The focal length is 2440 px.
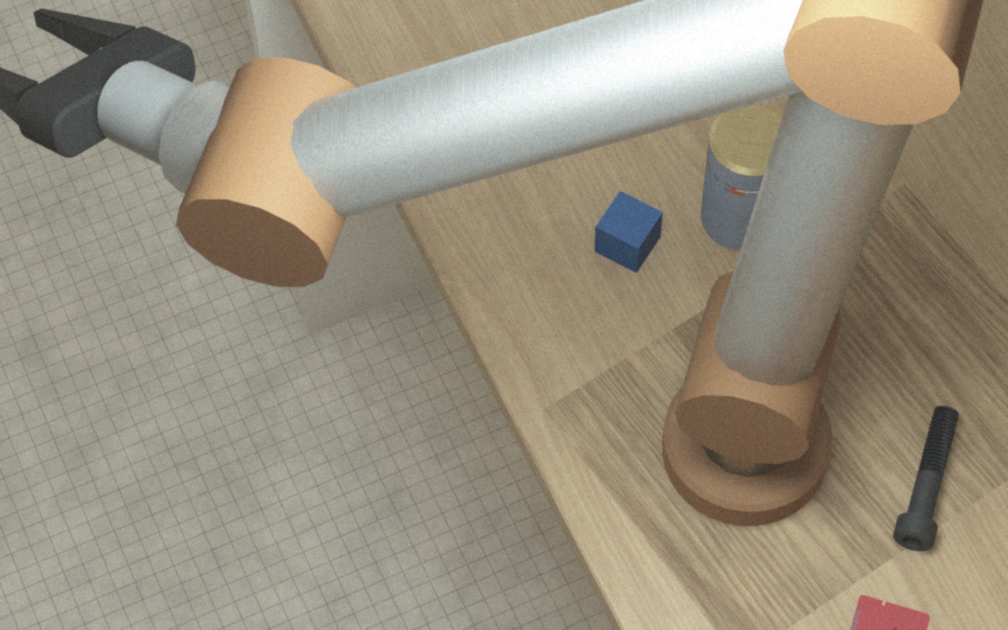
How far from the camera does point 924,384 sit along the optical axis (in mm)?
1901

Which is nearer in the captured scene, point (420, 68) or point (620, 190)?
point (420, 68)

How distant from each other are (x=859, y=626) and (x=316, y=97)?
2.028ft

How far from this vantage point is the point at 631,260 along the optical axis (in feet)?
6.364

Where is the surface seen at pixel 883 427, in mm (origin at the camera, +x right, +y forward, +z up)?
(293, 1884, -87)

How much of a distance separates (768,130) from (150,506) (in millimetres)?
1120

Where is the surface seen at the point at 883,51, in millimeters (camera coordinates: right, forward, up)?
(201, 1296, 140)

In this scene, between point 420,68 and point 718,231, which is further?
point 718,231

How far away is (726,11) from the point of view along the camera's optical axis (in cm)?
134.2

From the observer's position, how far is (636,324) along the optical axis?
1.931 m

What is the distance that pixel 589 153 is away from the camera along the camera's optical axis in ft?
6.588

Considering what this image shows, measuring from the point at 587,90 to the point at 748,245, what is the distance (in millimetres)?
247

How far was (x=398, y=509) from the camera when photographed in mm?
2740

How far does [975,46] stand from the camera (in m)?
2.053

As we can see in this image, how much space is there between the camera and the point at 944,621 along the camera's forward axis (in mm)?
1807

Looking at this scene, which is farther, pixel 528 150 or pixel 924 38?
pixel 528 150

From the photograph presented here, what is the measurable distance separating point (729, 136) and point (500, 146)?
493mm

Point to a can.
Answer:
(736,171)
